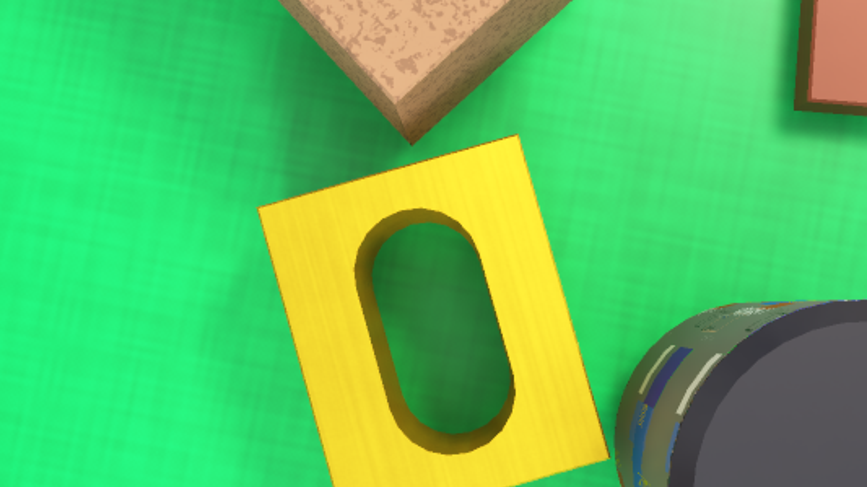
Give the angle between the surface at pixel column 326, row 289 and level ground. 0 degrees
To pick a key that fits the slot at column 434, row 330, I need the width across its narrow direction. 1.2 inches
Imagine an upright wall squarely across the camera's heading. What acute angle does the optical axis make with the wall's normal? 87 degrees
